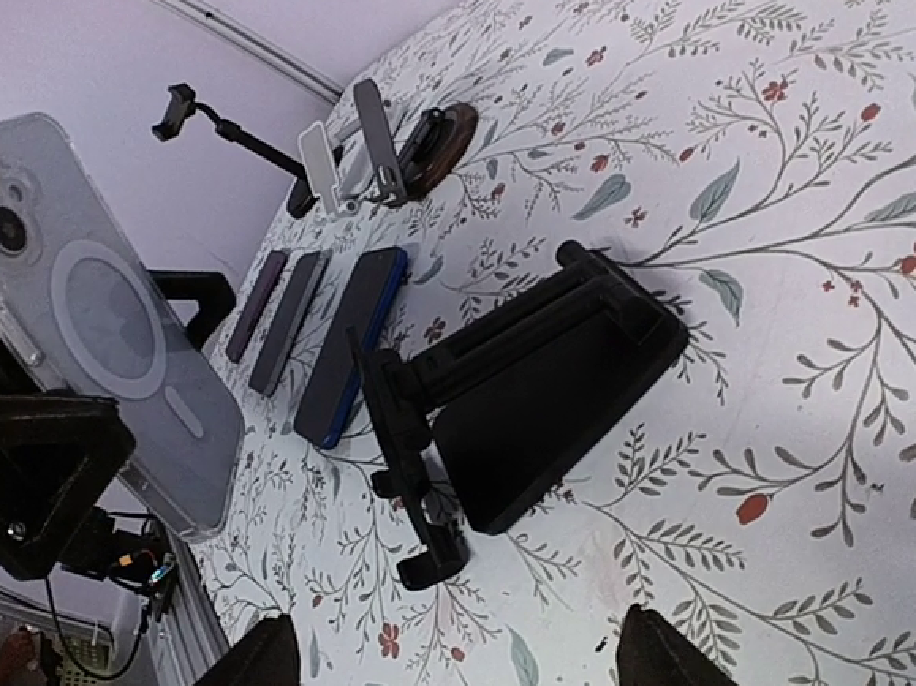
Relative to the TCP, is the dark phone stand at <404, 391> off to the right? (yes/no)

no

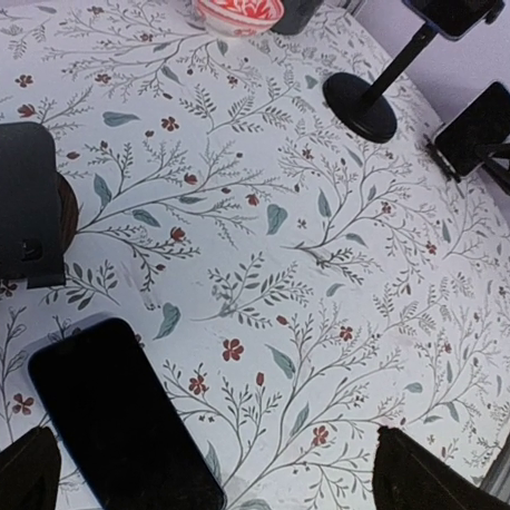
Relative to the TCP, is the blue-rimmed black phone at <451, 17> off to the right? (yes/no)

yes

